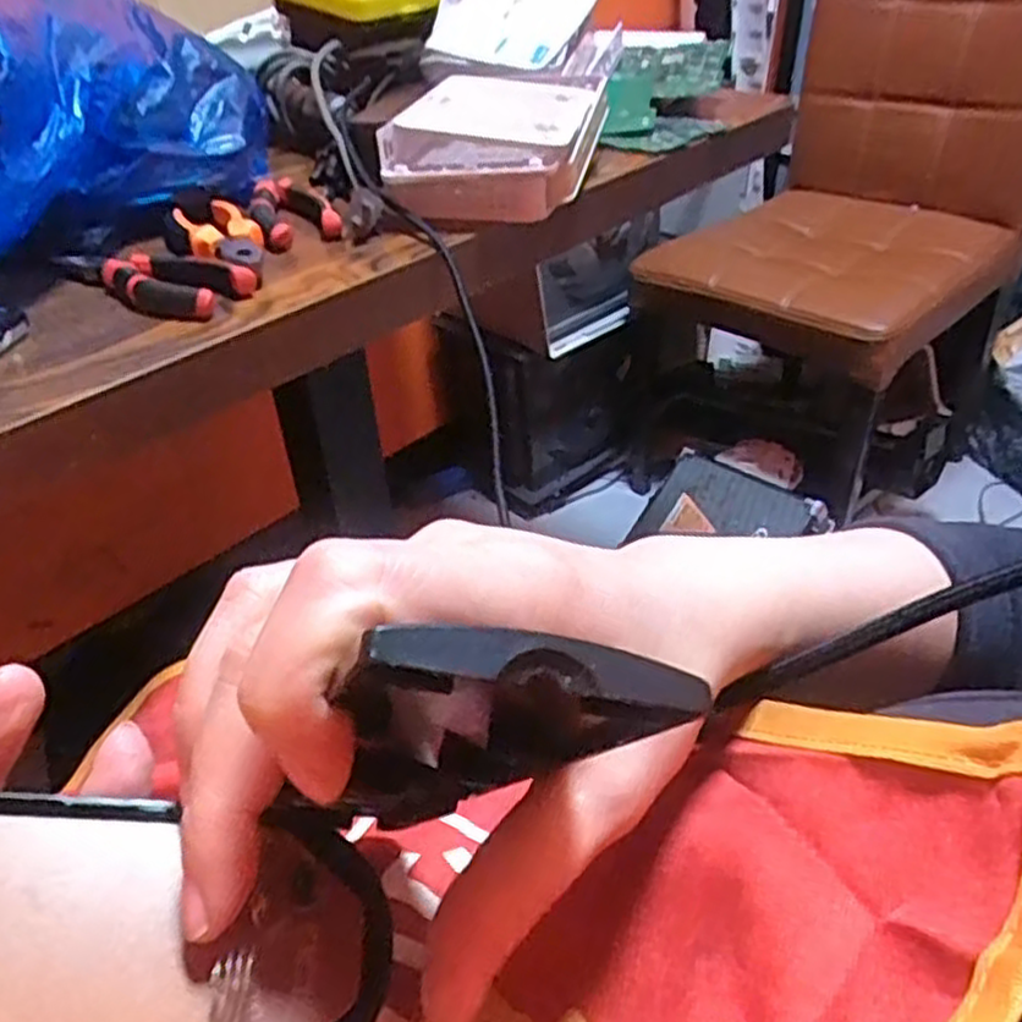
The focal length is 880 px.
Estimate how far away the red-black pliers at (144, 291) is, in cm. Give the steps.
Opposite edges: (53, 266), (259, 286)
Real size across the line of sight ≈ 12.8 cm
Size in pixels = √((259 − 53)² + (286 − 266)²) = 207 px
Distance = focal length × real size / size in pixels = 880 × 12.8 / 207 = 54.4 cm
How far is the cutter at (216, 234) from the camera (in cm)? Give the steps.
Opposite edges: (167, 225), (265, 245)
Real size across the line of sight ≈ 6.6 cm
Size in pixels = √((265 − 167)² + (245 − 225)²) = 100 px
Distance = focal length × real size / size in pixels = 880 × 6.6 / 100 = 58.1 cm
